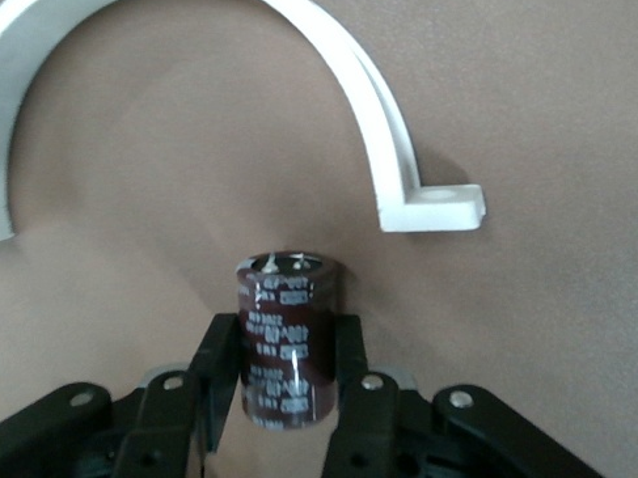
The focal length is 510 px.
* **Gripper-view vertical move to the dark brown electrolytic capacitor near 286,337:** Up
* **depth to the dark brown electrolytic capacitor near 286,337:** 15 cm
